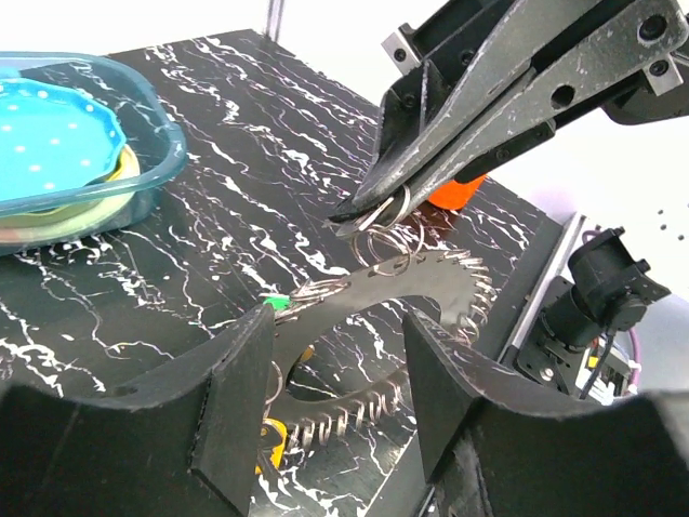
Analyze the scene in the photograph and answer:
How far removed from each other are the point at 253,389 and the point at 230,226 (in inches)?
16.22

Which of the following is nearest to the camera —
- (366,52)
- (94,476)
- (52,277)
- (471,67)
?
(94,476)

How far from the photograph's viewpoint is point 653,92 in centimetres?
16.3

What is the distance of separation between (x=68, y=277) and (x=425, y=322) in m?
0.400

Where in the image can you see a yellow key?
(269,442)

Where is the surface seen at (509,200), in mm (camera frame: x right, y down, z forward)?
(282, -99, 716)

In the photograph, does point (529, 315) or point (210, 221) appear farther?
point (529, 315)

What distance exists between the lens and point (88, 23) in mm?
624

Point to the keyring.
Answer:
[386,211]

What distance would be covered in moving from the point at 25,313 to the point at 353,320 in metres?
0.307

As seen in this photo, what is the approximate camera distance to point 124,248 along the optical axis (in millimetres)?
443

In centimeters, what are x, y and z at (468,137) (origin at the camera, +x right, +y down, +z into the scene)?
(4.3, -4.2, 14.6)

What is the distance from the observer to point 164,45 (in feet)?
2.419

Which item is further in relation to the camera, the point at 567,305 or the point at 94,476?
the point at 567,305

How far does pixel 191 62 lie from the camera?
2.386ft

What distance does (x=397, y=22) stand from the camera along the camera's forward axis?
744 mm

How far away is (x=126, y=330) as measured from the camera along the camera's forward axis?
385 mm

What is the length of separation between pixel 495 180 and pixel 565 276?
25.3 cm

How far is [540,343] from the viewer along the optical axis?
1.654ft
